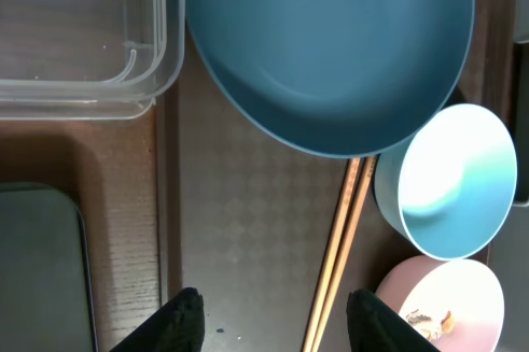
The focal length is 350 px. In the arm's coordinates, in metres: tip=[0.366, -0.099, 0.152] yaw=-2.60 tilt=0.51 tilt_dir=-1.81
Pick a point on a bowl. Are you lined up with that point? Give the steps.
Bowl: at (445, 279)
Where the gripper would land: (188, 209)
Error right in the image: about 0.218 m
Error up in the image: about -0.072 m
Image right, in the arm's axes = (cos(yaw), sin(yaw)) = (cos(-2.60), sin(-2.60)) = (-0.857, -0.516)
Image up, in the arm's axes = (-sin(yaw), cos(yaw)) = (0.516, -0.857)
Move = error right * image right + error up * image up = 0.218 * (-0.857, -0.516) + (-0.072) * (0.516, -0.857) = (-0.224, -0.051) m
Target = tip + move = (0.366, -0.099) + (-0.224, -0.051) = (0.142, -0.150) m
Length of the move = sqrt((-0.224)^2 + (-0.051)^2) = 0.230 m
Lined up (within 0.02 m)? 0.230 >= 0.02, so no
